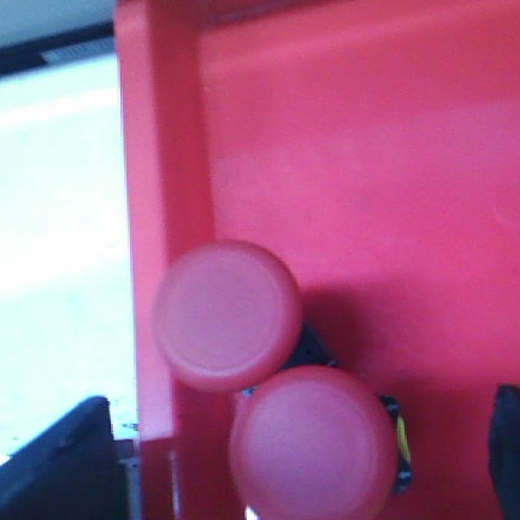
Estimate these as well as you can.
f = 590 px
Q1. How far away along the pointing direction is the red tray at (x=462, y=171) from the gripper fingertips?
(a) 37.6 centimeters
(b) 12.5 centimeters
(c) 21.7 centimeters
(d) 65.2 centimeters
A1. b

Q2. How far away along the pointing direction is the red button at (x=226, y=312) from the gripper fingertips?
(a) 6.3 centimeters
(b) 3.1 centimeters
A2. b

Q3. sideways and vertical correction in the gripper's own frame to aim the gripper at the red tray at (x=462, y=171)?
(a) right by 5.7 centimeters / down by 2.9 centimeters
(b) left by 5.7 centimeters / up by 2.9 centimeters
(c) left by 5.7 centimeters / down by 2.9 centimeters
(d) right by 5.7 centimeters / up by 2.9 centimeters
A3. d

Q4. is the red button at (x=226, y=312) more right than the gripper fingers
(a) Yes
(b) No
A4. b

